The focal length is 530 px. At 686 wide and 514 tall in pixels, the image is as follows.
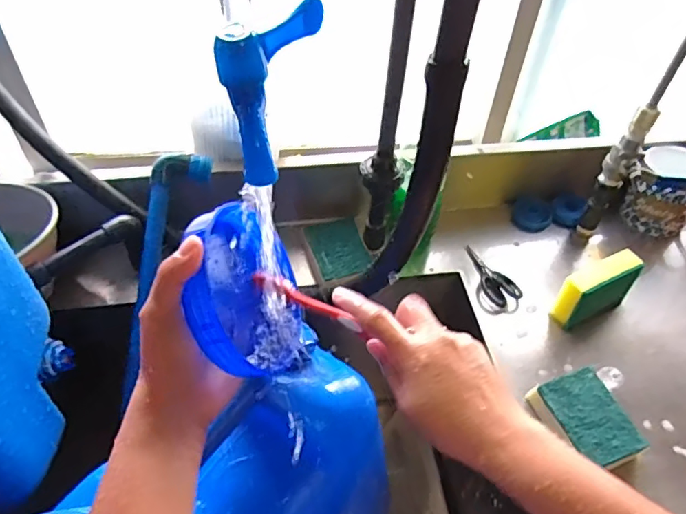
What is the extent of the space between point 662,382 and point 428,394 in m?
0.38

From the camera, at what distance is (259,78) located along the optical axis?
0.31m

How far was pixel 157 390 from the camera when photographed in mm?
324

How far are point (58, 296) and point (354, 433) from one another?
0.46 metres

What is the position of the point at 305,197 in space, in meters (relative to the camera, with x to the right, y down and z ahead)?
(-0.057, -0.090, 0.809)

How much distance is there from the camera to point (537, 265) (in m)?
0.71

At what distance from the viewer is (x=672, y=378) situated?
595mm

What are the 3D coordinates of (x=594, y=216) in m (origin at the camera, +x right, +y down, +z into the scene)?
(0.342, -0.055, 0.724)

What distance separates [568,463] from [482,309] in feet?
1.14

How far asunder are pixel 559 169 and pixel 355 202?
0.975 feet

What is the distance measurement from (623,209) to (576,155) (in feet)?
0.39

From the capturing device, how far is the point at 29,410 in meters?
0.46

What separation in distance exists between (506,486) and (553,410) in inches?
9.53

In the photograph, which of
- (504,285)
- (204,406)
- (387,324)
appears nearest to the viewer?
(204,406)

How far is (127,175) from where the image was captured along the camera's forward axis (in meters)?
0.65

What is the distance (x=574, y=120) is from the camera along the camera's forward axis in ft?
2.65

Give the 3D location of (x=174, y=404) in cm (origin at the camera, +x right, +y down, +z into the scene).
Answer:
(-10.3, 9.0, 32.6)

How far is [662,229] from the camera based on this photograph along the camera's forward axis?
0.74m

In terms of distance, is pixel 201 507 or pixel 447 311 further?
pixel 447 311

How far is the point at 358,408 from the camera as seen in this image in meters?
0.45

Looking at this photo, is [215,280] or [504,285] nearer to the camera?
[215,280]

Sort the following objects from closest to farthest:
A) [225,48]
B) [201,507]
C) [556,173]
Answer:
1. [225,48]
2. [201,507]
3. [556,173]
